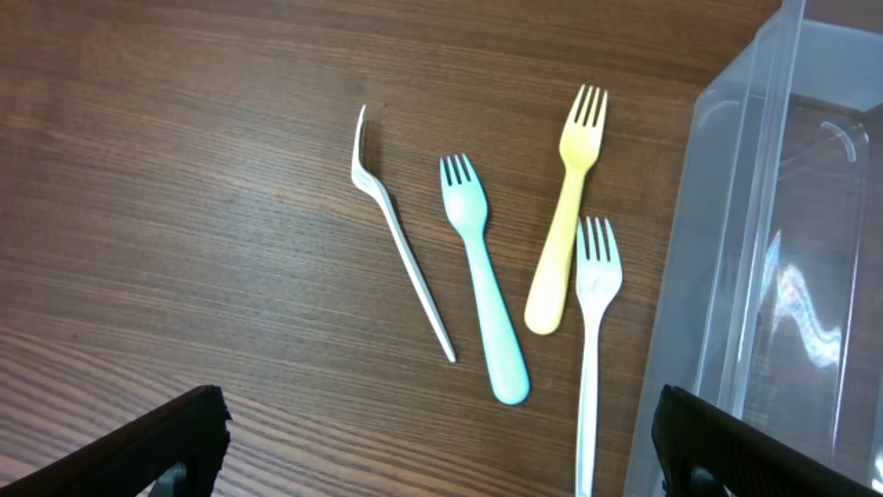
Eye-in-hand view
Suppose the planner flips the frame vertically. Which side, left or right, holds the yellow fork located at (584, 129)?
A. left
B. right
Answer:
B
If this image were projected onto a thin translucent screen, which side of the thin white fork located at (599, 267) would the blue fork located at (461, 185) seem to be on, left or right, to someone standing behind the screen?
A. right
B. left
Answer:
A
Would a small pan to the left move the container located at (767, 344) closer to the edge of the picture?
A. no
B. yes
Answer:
B
